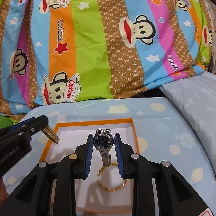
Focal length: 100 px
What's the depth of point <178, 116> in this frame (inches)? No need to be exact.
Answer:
11 in
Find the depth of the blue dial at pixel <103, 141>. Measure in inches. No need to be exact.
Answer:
4 in
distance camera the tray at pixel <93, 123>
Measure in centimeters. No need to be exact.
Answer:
26 cm
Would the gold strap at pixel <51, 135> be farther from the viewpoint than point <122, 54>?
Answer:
No
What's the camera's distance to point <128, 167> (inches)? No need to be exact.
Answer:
3 in
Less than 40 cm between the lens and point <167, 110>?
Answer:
Yes
